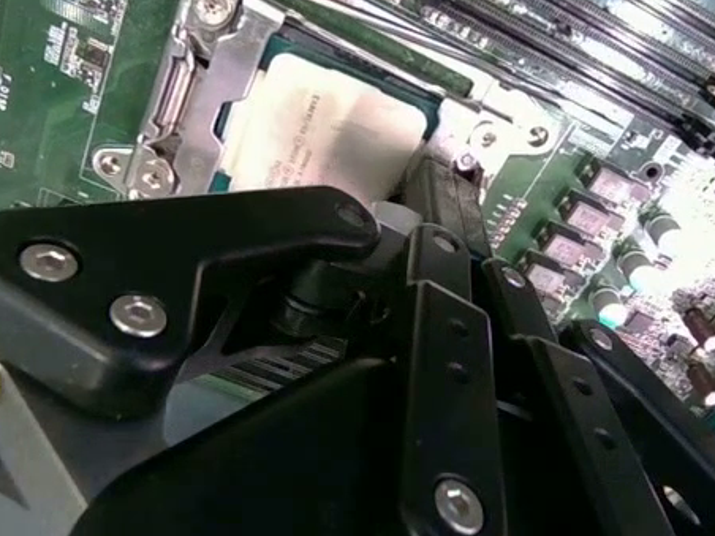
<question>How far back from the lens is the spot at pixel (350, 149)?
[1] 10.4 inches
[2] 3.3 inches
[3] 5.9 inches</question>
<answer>[3] 5.9 inches</answer>
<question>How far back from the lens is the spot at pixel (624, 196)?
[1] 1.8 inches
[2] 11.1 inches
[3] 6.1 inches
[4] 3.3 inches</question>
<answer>[3] 6.1 inches</answer>
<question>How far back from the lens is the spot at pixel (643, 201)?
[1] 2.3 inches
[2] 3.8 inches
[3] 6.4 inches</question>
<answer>[3] 6.4 inches</answer>
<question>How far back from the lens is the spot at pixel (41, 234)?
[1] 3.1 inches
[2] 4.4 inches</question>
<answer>[1] 3.1 inches</answer>
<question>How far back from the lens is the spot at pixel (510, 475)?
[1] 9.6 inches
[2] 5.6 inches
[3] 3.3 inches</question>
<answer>[3] 3.3 inches</answer>
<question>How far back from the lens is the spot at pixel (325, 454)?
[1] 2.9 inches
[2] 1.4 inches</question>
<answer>[1] 2.9 inches</answer>
